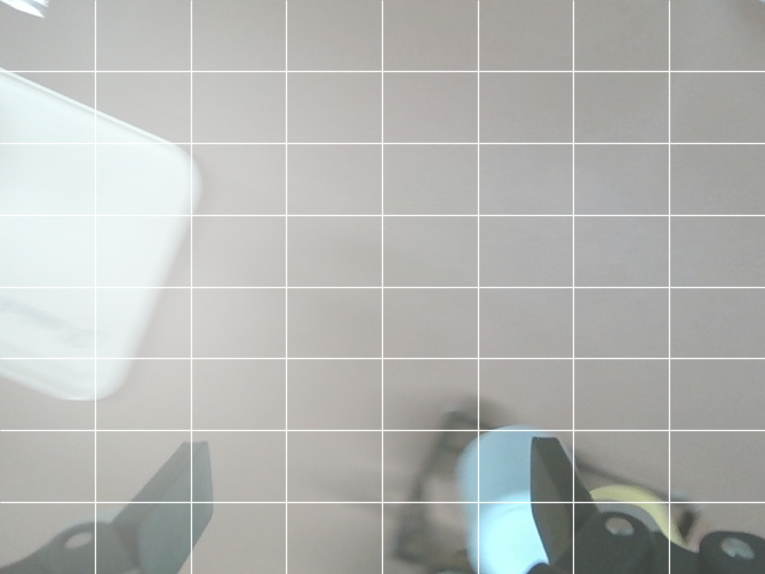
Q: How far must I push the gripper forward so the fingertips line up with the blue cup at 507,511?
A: approximately 11.5 cm
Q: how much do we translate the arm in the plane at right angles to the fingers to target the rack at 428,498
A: right by 2.7 cm, then down by 17.2 cm
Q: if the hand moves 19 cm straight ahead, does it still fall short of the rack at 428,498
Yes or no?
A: yes
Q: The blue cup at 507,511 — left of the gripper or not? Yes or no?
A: no
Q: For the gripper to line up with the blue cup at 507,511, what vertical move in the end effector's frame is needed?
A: down by 9.1 cm
